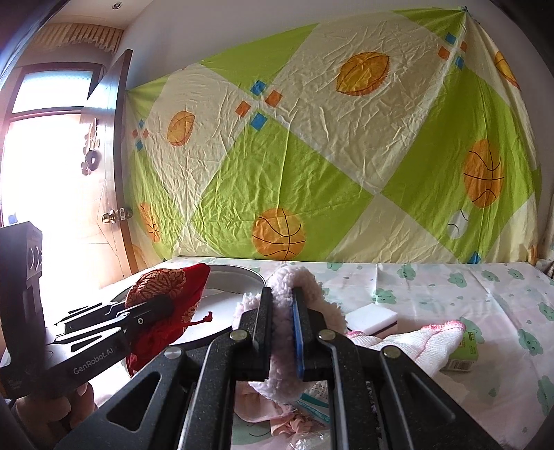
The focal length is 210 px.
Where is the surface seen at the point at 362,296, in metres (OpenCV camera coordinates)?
(0.145, 0.102, 0.345)

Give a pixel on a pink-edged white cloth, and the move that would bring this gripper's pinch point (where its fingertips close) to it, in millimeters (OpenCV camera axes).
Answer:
(429, 343), offset (132, 56, 7)

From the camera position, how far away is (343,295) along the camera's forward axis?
36.2 centimetres

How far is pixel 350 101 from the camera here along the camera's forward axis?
0.379 metres

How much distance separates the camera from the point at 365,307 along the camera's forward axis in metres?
0.263

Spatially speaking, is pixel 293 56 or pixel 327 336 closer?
pixel 327 336

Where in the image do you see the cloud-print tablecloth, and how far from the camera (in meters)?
(433, 287), 0.316 meters

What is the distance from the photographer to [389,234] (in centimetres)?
44.9

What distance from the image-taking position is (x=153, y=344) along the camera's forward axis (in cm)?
13.0

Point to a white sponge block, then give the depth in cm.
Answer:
[372, 317], 23.3 cm

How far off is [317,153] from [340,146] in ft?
0.176

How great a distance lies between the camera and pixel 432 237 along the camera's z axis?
403mm

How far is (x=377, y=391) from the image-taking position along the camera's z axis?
55 mm

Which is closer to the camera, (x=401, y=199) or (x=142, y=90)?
(x=401, y=199)

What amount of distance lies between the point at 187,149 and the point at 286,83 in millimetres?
356

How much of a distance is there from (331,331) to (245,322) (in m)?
0.041

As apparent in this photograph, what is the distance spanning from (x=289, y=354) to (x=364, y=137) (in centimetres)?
44.3

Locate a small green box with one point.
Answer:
(464, 355)

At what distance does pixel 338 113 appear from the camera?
1.304 ft

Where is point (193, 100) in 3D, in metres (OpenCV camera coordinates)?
(-0.270, -0.433, 0.528)

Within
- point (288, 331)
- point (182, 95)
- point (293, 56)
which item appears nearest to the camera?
point (288, 331)
